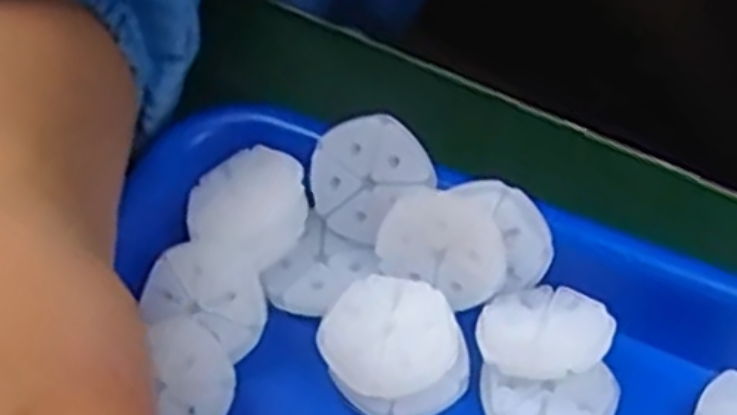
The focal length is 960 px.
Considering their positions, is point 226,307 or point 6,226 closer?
point 6,226

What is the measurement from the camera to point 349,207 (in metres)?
0.296

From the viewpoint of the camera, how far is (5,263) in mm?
199

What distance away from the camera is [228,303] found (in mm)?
277

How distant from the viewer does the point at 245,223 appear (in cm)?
28.9

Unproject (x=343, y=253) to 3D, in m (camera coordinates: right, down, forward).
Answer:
(-0.008, 0.014, 0.299)

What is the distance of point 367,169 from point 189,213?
0.057m

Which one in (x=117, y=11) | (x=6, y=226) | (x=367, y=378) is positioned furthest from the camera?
(x=117, y=11)

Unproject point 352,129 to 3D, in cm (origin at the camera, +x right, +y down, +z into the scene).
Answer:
(-0.5, -2.4, 29.2)

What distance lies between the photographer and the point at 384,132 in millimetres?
288

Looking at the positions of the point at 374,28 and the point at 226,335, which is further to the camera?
the point at 374,28

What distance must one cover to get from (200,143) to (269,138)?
22 millimetres

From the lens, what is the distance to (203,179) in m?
0.308

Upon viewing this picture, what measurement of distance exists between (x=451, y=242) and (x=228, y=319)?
6.7cm

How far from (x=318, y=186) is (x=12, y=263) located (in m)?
0.115

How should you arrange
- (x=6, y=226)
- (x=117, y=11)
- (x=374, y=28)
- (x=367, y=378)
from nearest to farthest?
(x=6, y=226) < (x=367, y=378) < (x=117, y=11) < (x=374, y=28)

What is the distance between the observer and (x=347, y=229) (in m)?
0.299

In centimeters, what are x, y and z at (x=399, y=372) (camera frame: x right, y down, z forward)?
(0.9, 4.6, 26.5)

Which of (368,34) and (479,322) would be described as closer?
(479,322)

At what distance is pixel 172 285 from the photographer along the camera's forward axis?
28.4 cm

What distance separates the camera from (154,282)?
0.285 m

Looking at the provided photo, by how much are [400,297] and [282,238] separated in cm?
4.0
